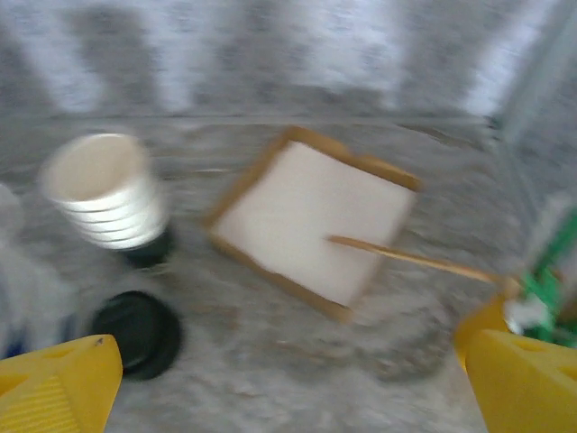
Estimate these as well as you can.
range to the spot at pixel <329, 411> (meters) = 0.367
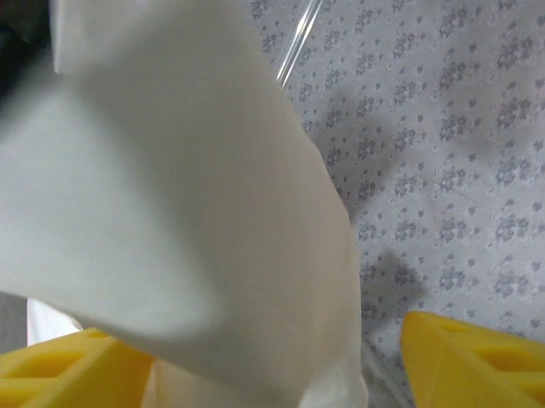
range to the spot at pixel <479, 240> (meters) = 0.539
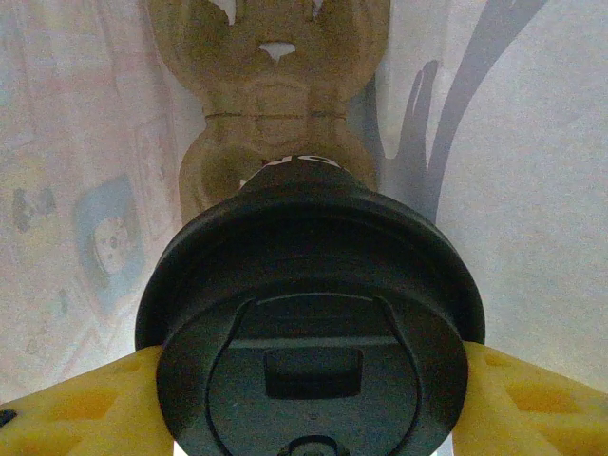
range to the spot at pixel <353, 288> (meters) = 0.068
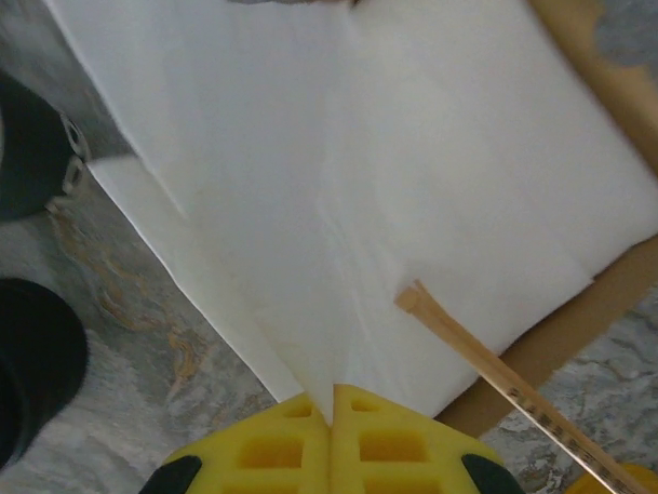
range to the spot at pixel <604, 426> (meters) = 0.280
